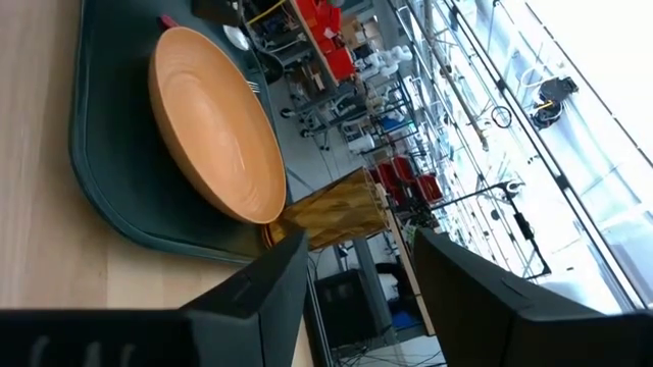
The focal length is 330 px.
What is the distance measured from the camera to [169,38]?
1.083ft

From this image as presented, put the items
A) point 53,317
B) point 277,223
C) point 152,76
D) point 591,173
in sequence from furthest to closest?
point 591,173 → point 277,223 → point 152,76 → point 53,317

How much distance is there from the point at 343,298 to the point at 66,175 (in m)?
1.87

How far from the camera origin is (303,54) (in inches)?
125.87

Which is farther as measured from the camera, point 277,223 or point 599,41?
point 599,41

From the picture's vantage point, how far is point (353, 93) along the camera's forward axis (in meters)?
3.53

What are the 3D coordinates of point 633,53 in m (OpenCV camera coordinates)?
(2.553, -1.110, 2.763)

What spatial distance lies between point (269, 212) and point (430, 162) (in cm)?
432.5

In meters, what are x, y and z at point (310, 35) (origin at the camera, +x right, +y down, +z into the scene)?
(-0.140, -1.188, 2.607)

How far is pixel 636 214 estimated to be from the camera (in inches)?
120.60

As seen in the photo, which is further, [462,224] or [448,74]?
[448,74]

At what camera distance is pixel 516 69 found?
386.4 cm

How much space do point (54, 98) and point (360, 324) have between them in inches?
70.86

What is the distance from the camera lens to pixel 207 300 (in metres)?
0.06

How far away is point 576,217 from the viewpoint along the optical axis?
303.5 cm

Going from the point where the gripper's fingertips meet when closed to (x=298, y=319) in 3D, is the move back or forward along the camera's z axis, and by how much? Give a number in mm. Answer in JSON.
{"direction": "back", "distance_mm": 20}

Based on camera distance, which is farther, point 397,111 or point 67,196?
point 397,111

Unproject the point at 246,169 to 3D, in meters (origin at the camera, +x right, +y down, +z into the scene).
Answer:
(-0.111, -0.022, 0.450)

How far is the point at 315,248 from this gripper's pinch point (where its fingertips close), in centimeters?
33.5

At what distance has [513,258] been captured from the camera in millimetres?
3619

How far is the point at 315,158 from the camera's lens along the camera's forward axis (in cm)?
419.8

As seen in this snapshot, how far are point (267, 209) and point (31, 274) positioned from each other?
26.0cm

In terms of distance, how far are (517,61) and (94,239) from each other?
14.947 feet

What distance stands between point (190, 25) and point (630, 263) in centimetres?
424.0

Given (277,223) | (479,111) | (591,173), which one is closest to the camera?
(277,223)

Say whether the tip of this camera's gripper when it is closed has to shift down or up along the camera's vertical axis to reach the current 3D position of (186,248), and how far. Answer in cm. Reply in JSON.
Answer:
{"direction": "down", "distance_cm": 3.2}

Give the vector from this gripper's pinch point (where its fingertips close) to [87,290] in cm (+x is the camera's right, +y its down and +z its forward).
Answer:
(-15.5, 4.4, 8.8)
